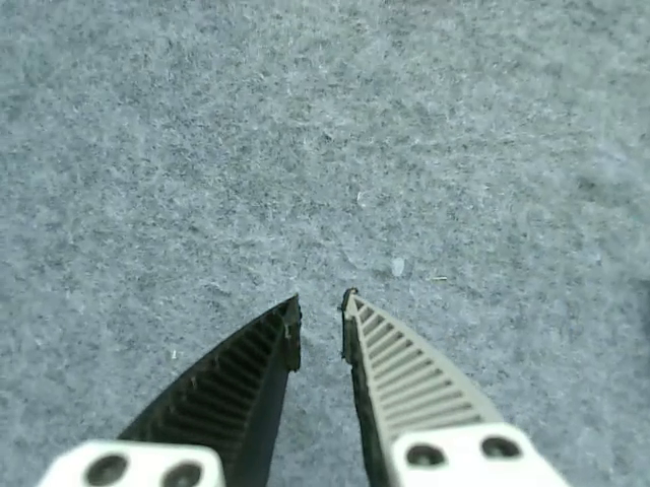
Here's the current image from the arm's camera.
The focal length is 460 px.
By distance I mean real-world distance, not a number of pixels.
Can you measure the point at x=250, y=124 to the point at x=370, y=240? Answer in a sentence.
That's roughly 5.6 cm.
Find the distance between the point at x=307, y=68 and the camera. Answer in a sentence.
The depth is 15.0 cm.
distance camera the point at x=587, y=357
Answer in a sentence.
It's 14.6 cm away.
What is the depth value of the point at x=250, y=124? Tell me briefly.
About 15.3 cm from the camera.
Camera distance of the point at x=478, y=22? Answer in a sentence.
It's about 14.4 cm away.
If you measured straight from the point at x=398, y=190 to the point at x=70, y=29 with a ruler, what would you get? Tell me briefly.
About 12.5 cm.
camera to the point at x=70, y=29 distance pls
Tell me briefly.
Roughly 15.7 cm from the viewpoint.
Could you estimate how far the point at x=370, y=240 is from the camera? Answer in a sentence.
It's roughly 15.1 cm from the lens.
